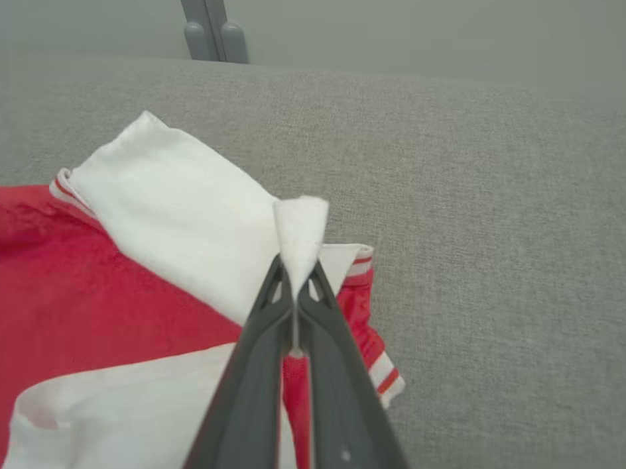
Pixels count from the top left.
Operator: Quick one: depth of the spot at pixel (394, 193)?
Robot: The spot at pixel (394, 193) sits about 210 millimeters away.
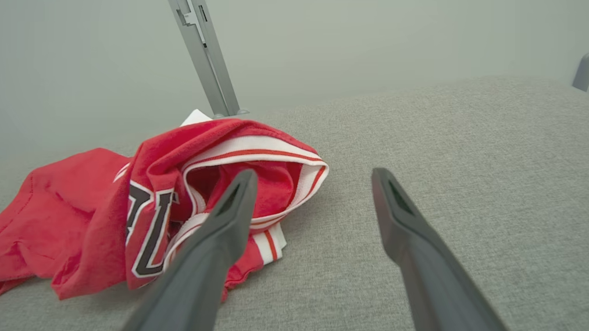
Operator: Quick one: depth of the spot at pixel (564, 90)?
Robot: The spot at pixel (564, 90) sits about 344 millimeters away.
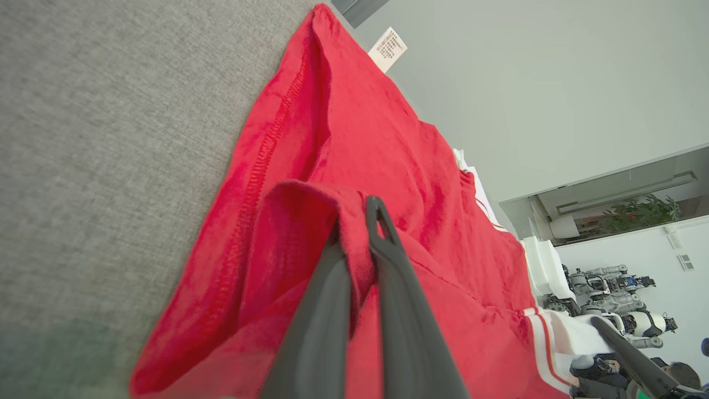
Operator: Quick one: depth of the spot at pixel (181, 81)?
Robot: The spot at pixel (181, 81) sits about 110 millimeters away.
